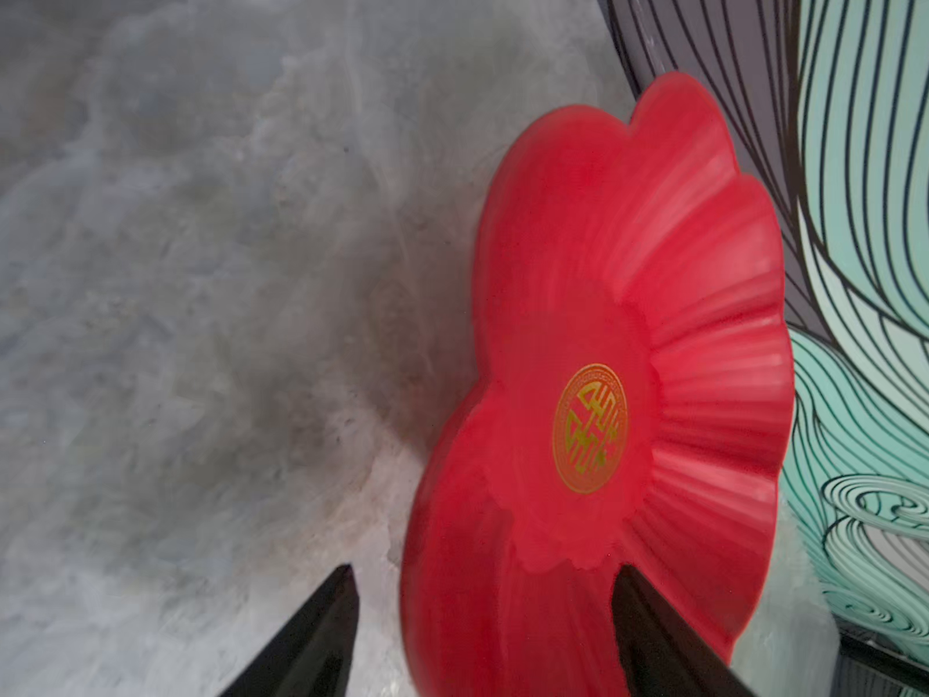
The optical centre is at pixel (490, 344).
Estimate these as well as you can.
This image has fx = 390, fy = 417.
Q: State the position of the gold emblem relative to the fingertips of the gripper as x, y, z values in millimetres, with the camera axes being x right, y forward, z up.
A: [55, 103, 24]
